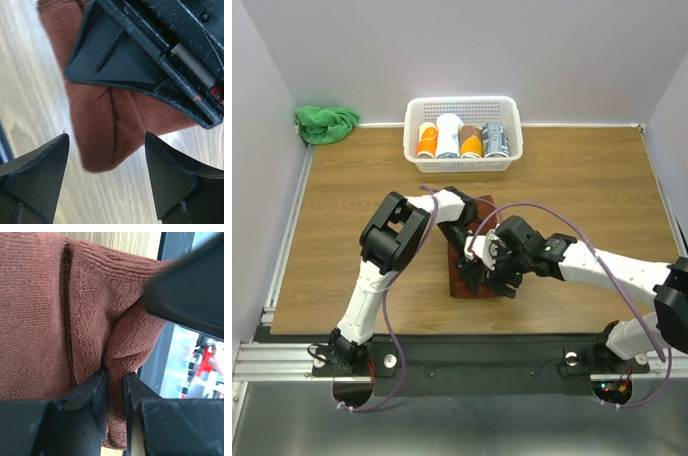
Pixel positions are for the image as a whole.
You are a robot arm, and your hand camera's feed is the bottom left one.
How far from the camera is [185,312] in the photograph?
0.062m

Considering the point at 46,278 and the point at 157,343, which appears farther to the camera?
the point at 157,343

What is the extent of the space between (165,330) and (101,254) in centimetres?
24.8

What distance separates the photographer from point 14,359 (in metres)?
0.096

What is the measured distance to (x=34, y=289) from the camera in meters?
0.089

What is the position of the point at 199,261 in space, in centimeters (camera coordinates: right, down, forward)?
(2.9, -2.8, 6.0)

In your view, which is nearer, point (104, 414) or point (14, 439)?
point (14, 439)

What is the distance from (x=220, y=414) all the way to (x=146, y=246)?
0.183 metres

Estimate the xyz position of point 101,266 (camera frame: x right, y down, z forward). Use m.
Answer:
(-0.005, -0.037, 0.088)

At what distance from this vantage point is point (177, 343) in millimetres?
428

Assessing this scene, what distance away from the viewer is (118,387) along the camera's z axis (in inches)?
4.66

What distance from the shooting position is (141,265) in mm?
88

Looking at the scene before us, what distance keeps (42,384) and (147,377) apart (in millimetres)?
210

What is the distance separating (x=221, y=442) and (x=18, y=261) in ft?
0.306

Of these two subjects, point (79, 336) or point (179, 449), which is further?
point (79, 336)

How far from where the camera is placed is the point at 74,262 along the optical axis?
90 mm

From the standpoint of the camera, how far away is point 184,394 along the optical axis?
77.9 centimetres

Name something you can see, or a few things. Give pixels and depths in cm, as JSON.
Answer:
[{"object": "brown towel", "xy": [28, 316], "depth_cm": 9.2}]
